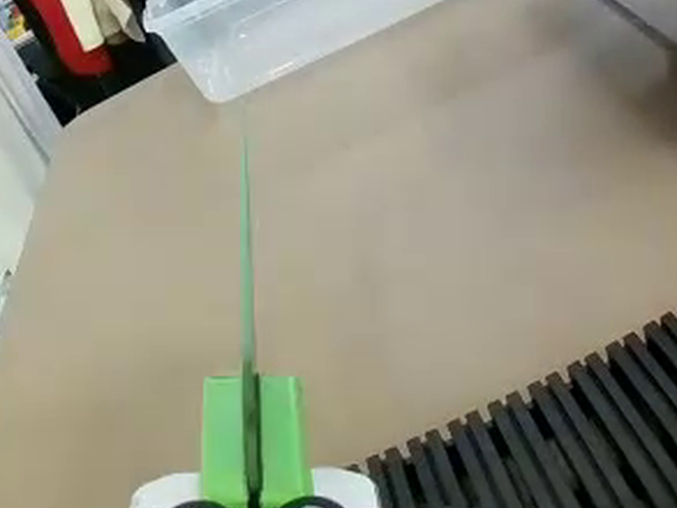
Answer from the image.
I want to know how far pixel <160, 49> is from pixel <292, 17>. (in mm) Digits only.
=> 1459
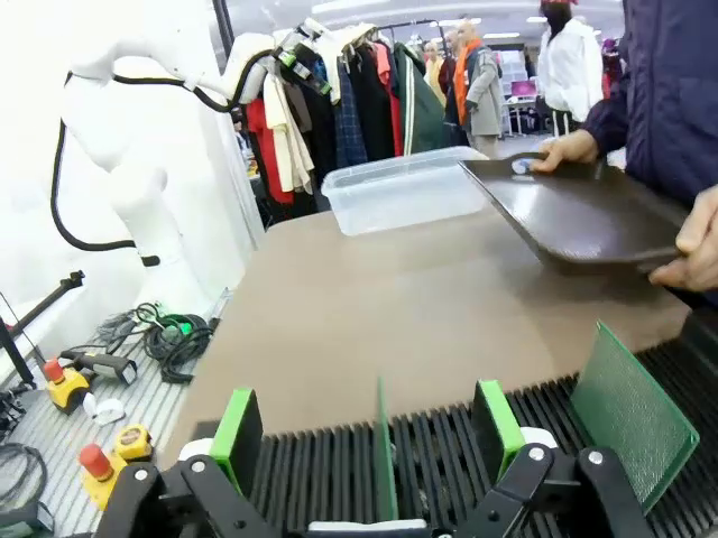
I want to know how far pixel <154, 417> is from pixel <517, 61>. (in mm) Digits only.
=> 9500
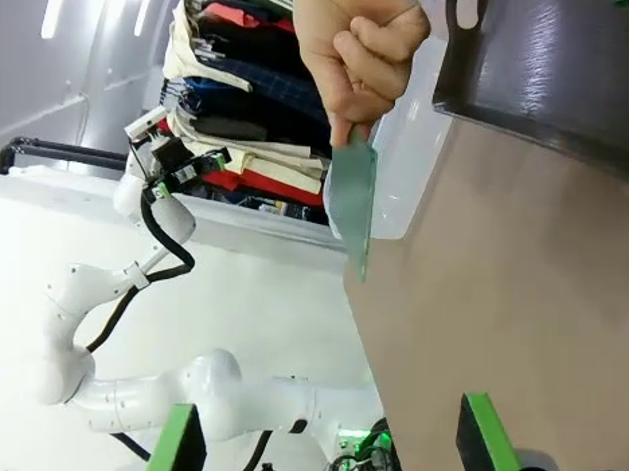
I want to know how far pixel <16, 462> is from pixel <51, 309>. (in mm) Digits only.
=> 2341
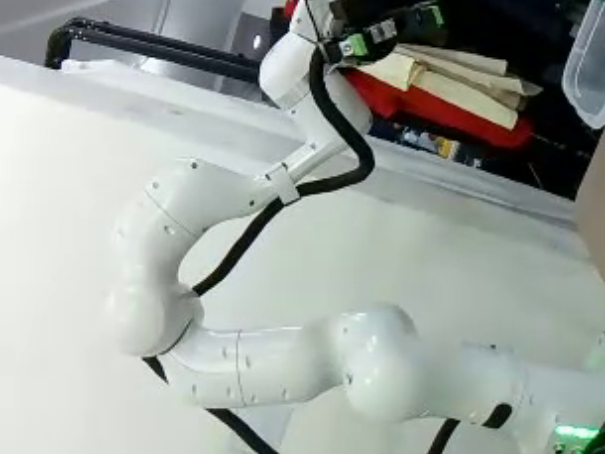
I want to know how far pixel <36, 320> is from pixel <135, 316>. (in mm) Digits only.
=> 1596
